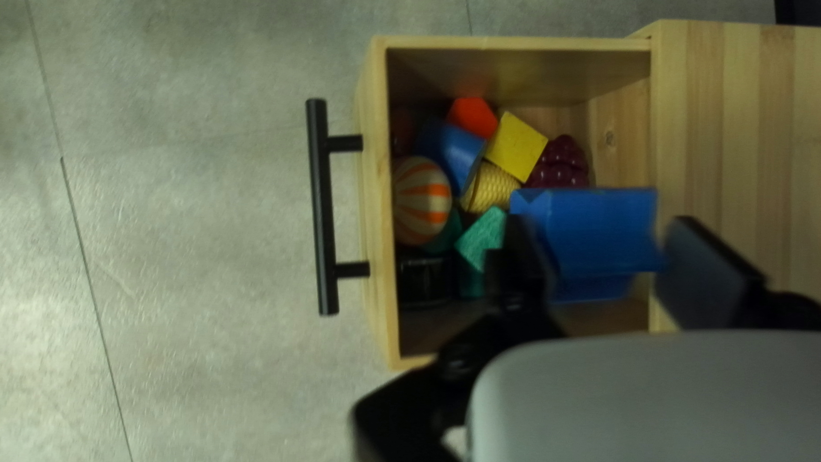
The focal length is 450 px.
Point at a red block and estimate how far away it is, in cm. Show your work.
Pixel: (471, 116)
Edge pixels: (452, 104), (497, 124)
Apparent size = √((497 - 452)² + (124 - 104)²) = 49 px
Actual size ≈ 3.3 cm
Distance from the camera = focal length · actual size / apparent size = 450 · 3.3 / 49 = 30.3 cm
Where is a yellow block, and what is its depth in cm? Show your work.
Pixel: (517, 143)
Edge pixels: (502, 169), (527, 124)
Apparent size = √((527 - 502)² + (169 - 124)²) = 51 px
Actual size ≈ 3.8 cm
Distance from the camera = focal length · actual size / apparent size = 450 · 3.8 / 51 = 33.5 cm
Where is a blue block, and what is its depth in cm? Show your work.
Pixel: (591, 223)
Edge pixels: (584, 189), (590, 300)
Apparent size = √((590 - 584)² + (300 - 189)²) = 111 px
Actual size ≈ 4.0 cm
Distance from the camera = focal length · actual size / apparent size = 450 · 4.0 / 111 = 16.2 cm
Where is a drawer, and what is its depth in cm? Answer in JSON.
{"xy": [568, 82], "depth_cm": 28.6}
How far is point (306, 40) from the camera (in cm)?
34.2
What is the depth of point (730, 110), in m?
0.231
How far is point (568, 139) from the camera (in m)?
0.344
